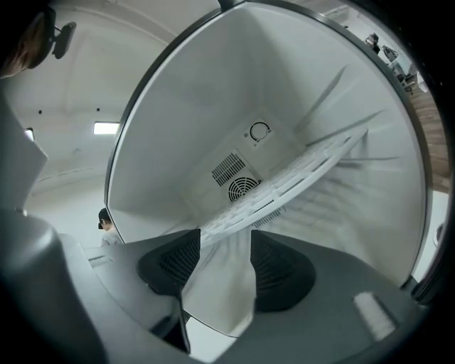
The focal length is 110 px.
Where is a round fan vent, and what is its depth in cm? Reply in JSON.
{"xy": [244, 188], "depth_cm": 24.9}
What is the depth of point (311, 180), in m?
0.06
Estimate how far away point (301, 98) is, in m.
0.10
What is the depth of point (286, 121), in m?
0.19
